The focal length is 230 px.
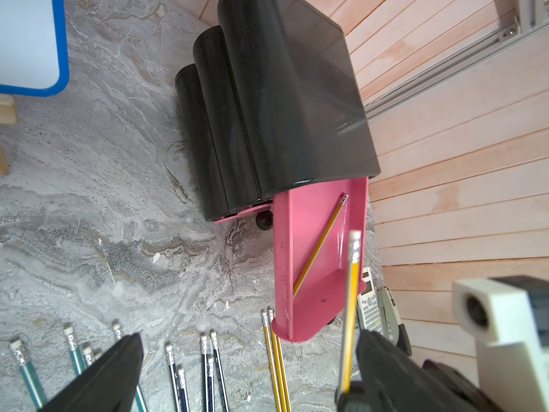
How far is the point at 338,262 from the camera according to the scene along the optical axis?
0.363 metres

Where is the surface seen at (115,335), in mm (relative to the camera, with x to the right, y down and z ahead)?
(-165, 126, 220)

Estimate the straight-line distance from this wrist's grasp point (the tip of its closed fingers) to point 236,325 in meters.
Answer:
0.256

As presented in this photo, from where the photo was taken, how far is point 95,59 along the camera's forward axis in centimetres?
26.2

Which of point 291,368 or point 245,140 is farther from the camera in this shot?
point 291,368

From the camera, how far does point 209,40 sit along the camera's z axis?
0.250 meters

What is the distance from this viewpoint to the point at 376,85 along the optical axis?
69.6 centimetres

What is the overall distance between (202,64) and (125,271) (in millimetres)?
235

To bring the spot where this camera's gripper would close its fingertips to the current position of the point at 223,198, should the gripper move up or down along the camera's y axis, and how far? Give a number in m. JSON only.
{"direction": "up", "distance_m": 0.060}

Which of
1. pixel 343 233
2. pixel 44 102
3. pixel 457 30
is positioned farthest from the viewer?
pixel 457 30

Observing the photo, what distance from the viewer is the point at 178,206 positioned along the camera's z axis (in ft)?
0.974

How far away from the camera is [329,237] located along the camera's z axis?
1.086 feet

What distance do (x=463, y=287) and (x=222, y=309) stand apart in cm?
25.9

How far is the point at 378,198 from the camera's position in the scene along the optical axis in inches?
29.69

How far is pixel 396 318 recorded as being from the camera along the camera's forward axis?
22.60 inches

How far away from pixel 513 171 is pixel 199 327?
715 millimetres

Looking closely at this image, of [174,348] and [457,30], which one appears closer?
[174,348]

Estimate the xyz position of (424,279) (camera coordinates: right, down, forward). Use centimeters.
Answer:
(39.6, 18.4, 65.9)

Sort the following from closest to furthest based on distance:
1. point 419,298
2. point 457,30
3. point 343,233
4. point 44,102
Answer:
point 44,102, point 343,233, point 457,30, point 419,298

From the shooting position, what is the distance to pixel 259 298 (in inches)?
14.12

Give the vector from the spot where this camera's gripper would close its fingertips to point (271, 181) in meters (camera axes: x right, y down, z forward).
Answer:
(0.006, -0.072, 0.118)

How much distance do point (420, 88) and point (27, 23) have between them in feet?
2.611

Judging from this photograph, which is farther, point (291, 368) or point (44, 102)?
point (291, 368)

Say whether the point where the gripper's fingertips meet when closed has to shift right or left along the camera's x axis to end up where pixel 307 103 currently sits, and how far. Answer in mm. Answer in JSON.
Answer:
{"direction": "right", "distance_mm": 40}

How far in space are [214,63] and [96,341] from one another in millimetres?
298

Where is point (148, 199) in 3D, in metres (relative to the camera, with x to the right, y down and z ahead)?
(-0.158, -0.007, 0.272)

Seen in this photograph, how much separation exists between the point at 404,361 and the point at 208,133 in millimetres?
268
